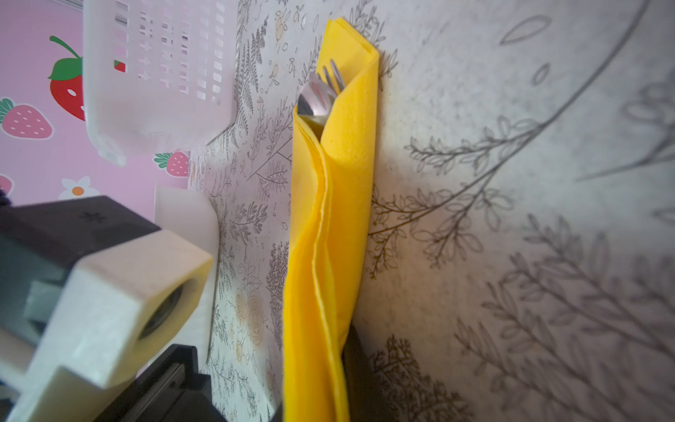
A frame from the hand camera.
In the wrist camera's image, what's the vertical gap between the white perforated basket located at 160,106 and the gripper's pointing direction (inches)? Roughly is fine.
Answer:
Roughly 3 in up.
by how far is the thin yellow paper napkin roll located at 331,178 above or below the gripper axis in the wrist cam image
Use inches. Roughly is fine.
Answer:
Shift 2 in up to line up.
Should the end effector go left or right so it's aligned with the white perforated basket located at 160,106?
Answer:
Hmm, left.
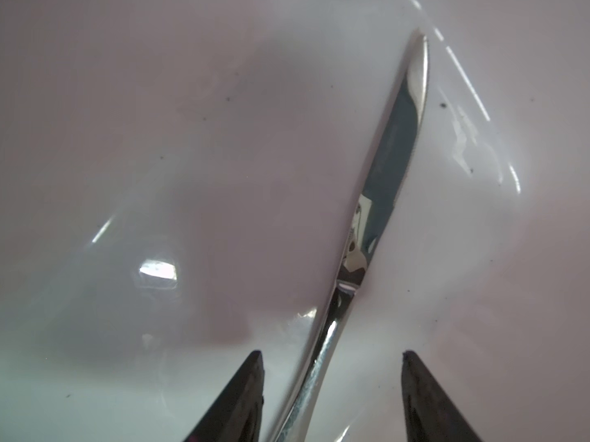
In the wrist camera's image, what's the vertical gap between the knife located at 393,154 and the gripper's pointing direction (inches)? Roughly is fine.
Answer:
Roughly 2 in up.
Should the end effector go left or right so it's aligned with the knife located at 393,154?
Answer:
Hmm, right.
